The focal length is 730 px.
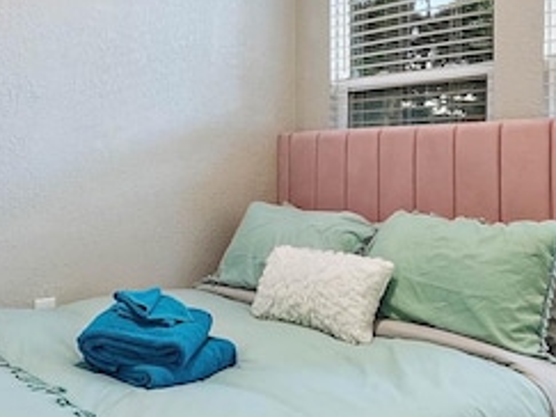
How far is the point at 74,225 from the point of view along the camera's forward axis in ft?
9.28

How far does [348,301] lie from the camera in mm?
2281

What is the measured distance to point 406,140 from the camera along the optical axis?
2857 mm

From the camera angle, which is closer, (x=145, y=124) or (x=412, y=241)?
(x=412, y=241)

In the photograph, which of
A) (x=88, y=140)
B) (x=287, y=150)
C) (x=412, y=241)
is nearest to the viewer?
(x=412, y=241)

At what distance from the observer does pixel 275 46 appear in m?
3.50

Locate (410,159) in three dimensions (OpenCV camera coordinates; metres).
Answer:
(0.50, -0.19, 2.83)

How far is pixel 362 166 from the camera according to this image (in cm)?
299

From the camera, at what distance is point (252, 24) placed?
11.1 ft

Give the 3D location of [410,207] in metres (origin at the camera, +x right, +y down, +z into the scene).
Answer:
(0.50, -0.01, 2.81)

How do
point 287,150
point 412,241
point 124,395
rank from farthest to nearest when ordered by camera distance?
point 287,150 → point 412,241 → point 124,395

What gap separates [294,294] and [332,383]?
0.63m

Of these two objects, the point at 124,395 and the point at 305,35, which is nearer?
the point at 124,395

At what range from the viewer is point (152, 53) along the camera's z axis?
119 inches

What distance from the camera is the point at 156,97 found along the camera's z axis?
3046 millimetres

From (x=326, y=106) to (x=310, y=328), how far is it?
1418 millimetres

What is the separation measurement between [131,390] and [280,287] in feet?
2.78

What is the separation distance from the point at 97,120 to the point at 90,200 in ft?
1.06

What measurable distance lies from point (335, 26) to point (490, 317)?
1748 mm

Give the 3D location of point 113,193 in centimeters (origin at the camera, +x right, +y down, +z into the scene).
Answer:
(-68, -6, 293)

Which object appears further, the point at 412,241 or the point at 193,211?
the point at 193,211

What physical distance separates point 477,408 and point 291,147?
183 cm

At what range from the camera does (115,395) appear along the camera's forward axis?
5.47 feet
